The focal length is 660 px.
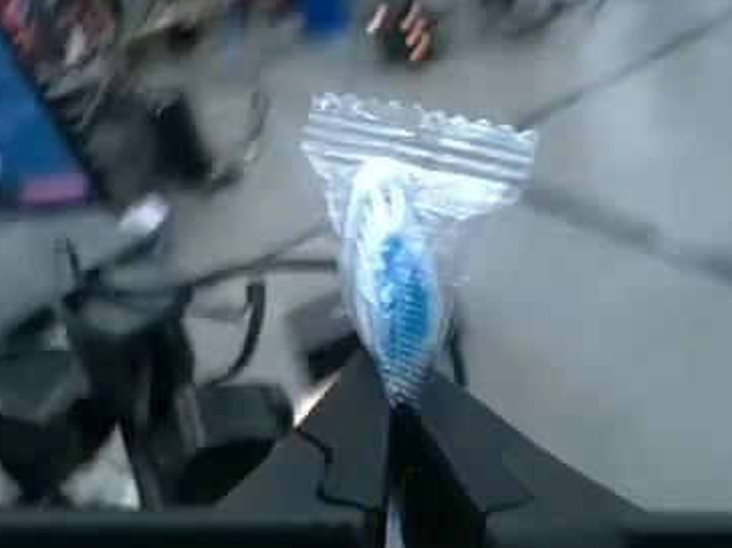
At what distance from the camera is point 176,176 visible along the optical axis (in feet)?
13.743

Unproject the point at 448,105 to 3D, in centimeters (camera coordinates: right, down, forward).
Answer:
(50.4, -104.2, 405.5)

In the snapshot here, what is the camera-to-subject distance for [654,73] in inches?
140.36

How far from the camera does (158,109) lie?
3886 millimetres

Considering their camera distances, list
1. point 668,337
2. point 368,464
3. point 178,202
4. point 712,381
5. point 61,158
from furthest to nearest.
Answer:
point 178,202 → point 668,337 → point 712,381 → point 61,158 → point 368,464

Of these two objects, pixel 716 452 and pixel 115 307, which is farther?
pixel 716 452

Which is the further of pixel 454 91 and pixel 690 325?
pixel 454 91

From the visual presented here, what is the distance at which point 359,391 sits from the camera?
0.283ft

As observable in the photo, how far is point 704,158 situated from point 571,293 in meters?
0.990

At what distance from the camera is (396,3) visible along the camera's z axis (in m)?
4.906

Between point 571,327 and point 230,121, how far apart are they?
3516mm

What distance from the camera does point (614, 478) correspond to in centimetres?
161.3

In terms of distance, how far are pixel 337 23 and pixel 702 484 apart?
529.1 centimetres

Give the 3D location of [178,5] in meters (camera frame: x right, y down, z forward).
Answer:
(-1.656, -2.372, 5.597)

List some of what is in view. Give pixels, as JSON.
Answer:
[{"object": "clear wrapper", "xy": [400, 230]}]

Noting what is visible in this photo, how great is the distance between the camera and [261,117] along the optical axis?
4.866 meters

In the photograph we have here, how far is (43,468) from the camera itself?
37.9 centimetres

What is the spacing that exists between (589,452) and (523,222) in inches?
47.50
